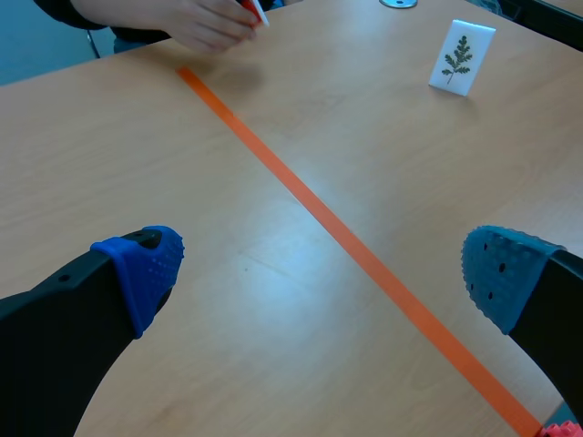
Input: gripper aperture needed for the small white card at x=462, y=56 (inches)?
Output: Best guess: 2.3 in.
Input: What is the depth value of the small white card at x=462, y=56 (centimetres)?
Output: Around 48.9 cm.
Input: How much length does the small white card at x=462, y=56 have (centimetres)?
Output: 9.3 cm, roughly.
